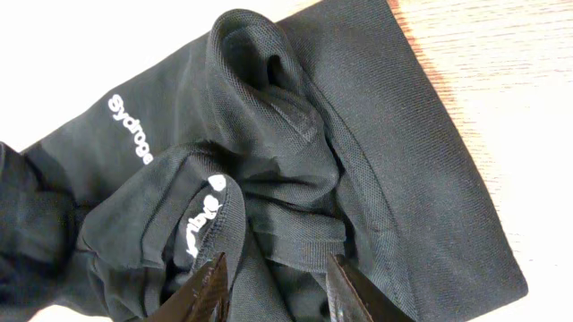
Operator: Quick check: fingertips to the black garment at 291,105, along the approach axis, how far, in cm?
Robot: The black garment at 291,105: 5.6 cm.
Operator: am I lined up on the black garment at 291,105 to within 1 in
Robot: Nope
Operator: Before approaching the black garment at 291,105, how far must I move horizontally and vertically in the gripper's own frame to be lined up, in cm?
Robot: Shift 0.3 cm right and 3.9 cm up.
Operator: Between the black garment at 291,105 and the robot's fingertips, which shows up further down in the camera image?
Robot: The robot's fingertips are further down in the camera image.
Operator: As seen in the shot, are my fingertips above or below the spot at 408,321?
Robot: The fingertips appear above the spot at 408,321 in the shot.
